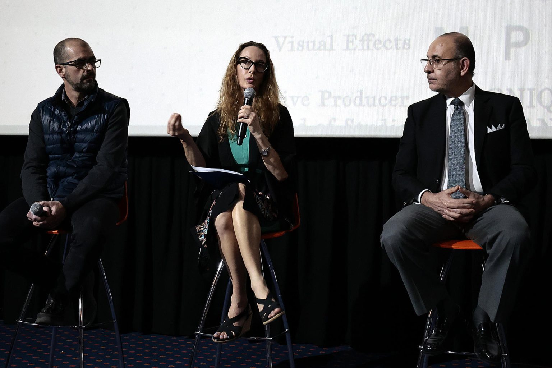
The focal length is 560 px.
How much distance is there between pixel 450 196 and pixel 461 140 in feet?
0.87

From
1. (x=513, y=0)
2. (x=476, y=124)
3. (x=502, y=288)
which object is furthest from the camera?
(x=513, y=0)

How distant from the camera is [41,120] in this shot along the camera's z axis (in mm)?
2381

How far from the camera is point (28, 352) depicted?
2701 mm

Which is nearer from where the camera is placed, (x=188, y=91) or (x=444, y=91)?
(x=444, y=91)

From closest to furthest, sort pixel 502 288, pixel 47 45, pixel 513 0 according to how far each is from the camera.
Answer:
pixel 502 288
pixel 513 0
pixel 47 45

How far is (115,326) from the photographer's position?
7.34 feet

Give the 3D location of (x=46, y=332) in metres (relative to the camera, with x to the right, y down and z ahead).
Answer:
(-1.27, 0.82, 3.08)

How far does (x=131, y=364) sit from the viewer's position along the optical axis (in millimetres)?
2541

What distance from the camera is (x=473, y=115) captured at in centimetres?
228

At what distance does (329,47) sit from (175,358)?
5.60 ft

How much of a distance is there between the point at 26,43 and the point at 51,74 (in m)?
0.24

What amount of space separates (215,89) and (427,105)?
1.16 metres

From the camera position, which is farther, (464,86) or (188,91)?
(188,91)

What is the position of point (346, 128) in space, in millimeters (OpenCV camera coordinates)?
(351, -275, 2783)

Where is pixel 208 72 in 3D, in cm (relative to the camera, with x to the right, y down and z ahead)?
(-36, -59, 298)

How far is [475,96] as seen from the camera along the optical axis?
2285 millimetres

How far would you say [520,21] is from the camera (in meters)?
2.60

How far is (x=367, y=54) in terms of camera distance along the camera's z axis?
2.78 meters

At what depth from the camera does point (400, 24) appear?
2742mm

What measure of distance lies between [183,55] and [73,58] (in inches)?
30.5

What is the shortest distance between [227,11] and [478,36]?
1280 mm

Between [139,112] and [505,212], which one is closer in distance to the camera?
[505,212]
